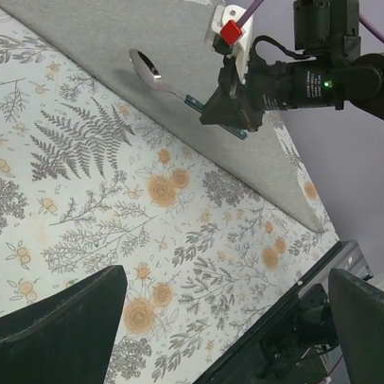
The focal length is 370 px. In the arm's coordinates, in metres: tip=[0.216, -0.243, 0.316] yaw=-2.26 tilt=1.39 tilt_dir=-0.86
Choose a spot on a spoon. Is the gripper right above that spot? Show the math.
Spoon: at (150, 67)
Going straight down, the gripper lands at: (16, 348)
Error right in the picture ≈ 0.065 m
Error up in the picture ≈ 0.375 m
Picture right, in the arm's axes = (cos(yaw), sin(yaw)) = (cos(-2.26), sin(-2.26)) = (-0.636, -0.772)
Picture up, in the arm's axes = (-sin(yaw), cos(yaw)) = (0.772, -0.636)
Move = error right × picture right + error up × picture up = 0.065 × (-0.636, -0.772) + 0.375 × (0.772, -0.636) = (0.248, -0.289) m
Goal = tip + move = (0.216, -0.243) + (0.248, -0.289) = (0.464, -0.532) m
Distance to move = √(0.248² + (-0.289)²) = 0.381 m
Lined up (within 0.02 m)? 0.381 ≥ 0.02, so no
